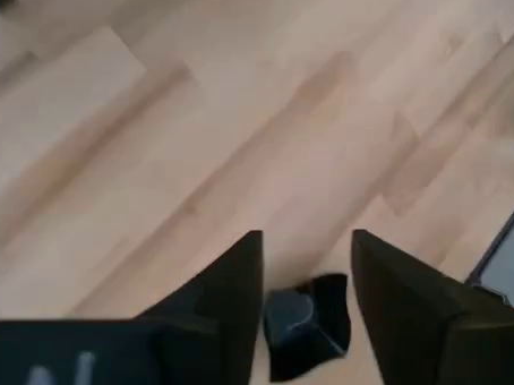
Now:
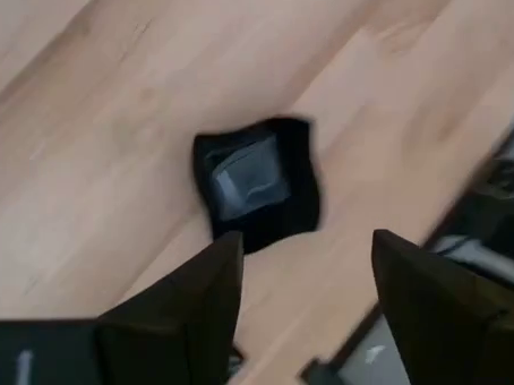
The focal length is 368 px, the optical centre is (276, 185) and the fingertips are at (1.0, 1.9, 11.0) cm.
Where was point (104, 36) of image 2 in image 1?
[206, 213]
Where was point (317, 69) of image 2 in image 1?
[348, 224]
